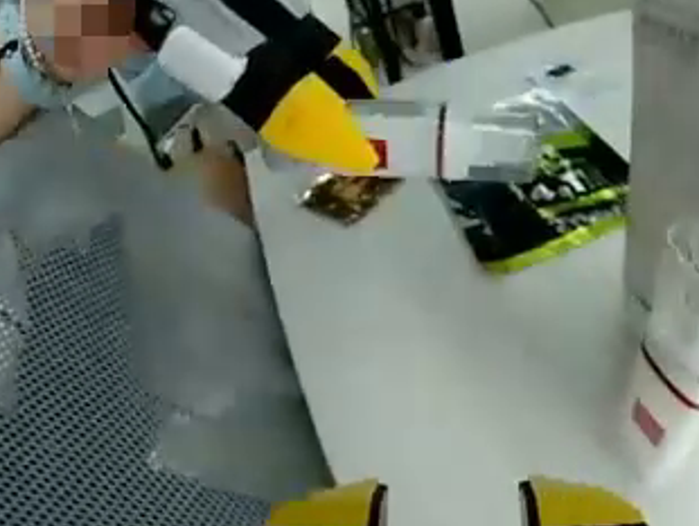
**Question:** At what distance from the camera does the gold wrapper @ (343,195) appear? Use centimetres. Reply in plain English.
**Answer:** Somewhere near 32.7 cm.

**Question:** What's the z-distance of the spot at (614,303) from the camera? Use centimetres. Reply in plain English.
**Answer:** It's roughly 20.3 cm from the lens.

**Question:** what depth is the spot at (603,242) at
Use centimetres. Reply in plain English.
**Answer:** It's 22.9 cm away.

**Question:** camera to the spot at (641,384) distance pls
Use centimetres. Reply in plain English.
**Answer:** The depth is 11.4 cm.

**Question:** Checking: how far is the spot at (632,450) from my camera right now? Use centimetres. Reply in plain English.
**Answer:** The depth is 14.3 cm.

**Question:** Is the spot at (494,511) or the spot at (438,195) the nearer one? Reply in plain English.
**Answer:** The spot at (494,511) is closest.

